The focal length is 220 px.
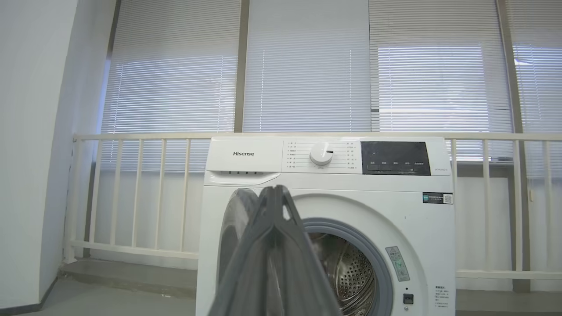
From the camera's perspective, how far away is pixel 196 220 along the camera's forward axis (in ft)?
3.939

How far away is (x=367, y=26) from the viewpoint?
135.1cm

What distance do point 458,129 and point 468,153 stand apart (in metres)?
0.169

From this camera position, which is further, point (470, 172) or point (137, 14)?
point (137, 14)

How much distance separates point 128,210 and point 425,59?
2.052 meters

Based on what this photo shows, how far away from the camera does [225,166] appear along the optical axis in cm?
52.0

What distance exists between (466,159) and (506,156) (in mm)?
280

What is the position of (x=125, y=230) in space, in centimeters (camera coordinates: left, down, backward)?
(94.1, 46.7, -126.0)

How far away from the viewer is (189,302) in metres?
1.013

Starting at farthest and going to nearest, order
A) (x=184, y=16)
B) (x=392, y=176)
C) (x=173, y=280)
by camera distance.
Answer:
(x=184, y=16) > (x=173, y=280) > (x=392, y=176)

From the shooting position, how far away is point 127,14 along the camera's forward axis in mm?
1598

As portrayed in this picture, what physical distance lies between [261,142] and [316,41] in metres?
1.148

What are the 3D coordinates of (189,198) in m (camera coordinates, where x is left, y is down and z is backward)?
(0.523, 0.256, -1.219)

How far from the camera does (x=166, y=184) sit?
127.4 centimetres

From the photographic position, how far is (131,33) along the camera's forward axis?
157.4 centimetres

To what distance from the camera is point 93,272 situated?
112.0cm

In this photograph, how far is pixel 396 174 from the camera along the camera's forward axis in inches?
18.50

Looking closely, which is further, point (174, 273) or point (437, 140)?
point (174, 273)

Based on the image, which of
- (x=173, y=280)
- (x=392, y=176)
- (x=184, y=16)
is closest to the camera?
(x=392, y=176)

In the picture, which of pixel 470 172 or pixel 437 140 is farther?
pixel 470 172

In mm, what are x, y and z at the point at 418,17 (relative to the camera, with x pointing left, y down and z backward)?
(-889, -880, -1312)

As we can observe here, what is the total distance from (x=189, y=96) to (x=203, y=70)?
0.685ft

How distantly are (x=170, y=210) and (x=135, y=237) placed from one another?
23.7 centimetres
